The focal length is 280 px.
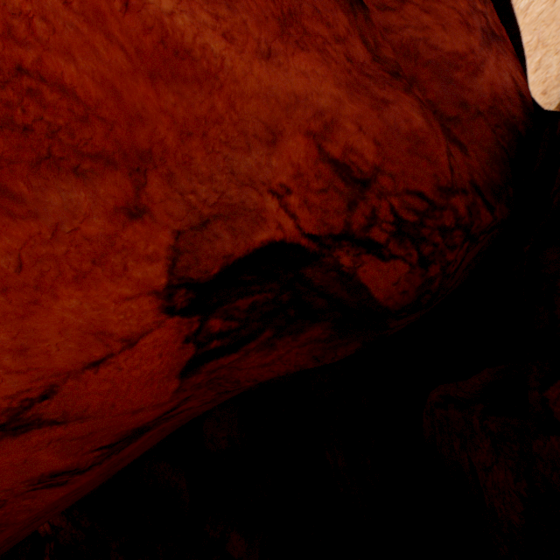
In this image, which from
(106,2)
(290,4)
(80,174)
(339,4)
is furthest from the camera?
(339,4)

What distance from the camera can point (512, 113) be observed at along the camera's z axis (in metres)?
3.91

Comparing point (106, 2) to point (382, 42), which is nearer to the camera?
point (106, 2)

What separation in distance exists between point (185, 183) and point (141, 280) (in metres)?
0.80

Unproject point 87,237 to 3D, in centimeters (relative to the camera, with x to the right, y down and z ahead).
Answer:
(-120, -26, 174)

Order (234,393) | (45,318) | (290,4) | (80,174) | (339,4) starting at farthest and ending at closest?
(234,393) → (339,4) → (290,4) → (45,318) → (80,174)

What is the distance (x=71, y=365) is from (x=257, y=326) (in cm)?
170

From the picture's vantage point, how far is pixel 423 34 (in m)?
3.18

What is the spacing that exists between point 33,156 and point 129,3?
2.84 feet

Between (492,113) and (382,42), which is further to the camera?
(492,113)

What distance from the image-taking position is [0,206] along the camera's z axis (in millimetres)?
1428

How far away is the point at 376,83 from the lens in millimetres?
2723

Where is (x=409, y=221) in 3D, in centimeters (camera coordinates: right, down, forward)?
(152, -68, 329)

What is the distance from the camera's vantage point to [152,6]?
1.40m

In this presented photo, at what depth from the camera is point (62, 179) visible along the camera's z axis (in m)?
1.52

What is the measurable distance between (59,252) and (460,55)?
15.1 ft

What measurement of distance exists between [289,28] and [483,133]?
10.1ft

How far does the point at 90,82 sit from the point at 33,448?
3.01 meters

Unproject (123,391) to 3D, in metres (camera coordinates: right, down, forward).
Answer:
(-1.45, 1.04, 2.61)

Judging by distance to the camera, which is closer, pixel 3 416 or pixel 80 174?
pixel 80 174

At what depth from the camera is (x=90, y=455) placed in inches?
125

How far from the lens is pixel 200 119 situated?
1811mm

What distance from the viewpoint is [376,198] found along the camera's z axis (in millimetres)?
2986
